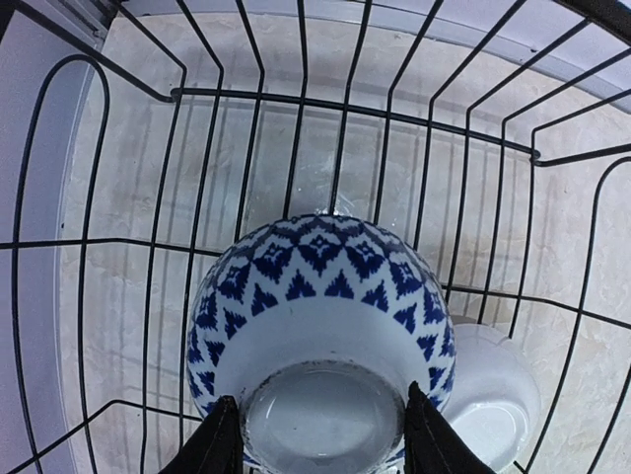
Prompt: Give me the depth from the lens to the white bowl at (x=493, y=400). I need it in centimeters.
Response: 15.0 cm

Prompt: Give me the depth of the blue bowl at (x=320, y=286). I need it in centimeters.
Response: 10.0 cm

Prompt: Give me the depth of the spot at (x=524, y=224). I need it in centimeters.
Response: 22.5 cm

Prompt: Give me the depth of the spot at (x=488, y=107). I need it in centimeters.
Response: 22.2 cm

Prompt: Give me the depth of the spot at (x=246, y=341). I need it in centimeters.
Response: 9.8 cm

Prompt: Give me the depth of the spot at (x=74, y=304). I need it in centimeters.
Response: 22.7 cm

